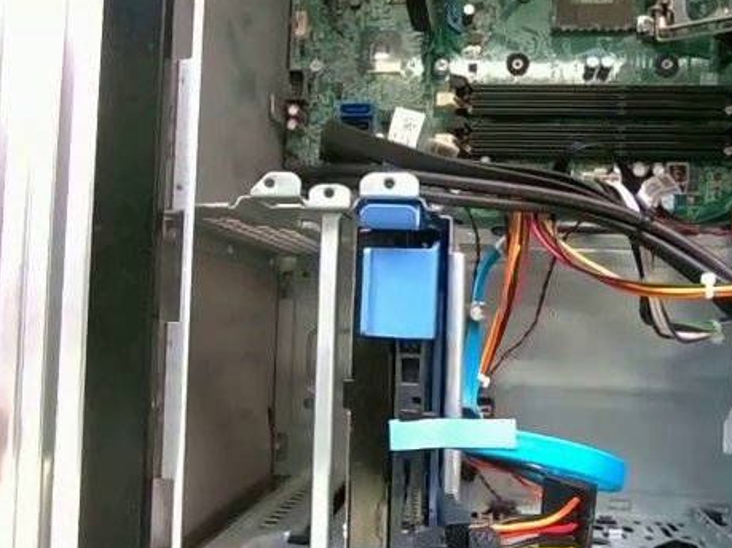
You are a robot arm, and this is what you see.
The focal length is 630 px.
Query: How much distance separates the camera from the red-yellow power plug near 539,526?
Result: ~0.173 meters
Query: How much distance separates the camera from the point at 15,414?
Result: ~0.377 meters
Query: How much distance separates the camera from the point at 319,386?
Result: ~0.189 meters
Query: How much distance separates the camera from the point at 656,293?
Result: ~0.227 meters
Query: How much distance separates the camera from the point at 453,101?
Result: ~0.309 meters
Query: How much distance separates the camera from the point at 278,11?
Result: ~0.332 meters
